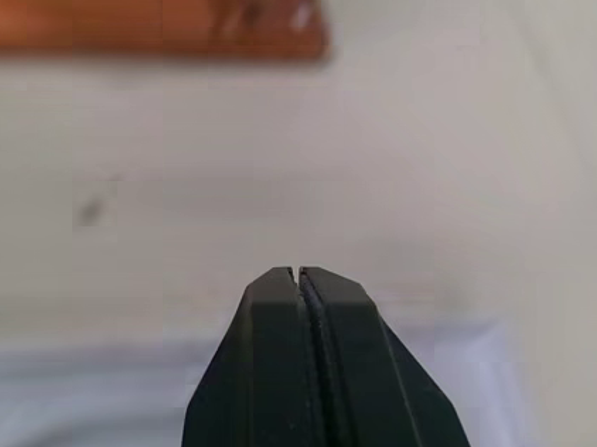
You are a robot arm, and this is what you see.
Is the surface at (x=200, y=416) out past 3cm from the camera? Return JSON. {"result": true}
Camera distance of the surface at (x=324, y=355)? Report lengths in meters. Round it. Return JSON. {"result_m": 0.07}
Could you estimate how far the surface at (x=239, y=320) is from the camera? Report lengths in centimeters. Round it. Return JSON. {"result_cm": 8}
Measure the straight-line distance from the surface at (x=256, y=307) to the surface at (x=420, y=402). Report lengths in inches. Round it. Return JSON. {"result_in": 1}
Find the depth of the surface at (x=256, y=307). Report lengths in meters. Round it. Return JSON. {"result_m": 0.08}
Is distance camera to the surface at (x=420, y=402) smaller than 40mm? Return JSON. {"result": false}
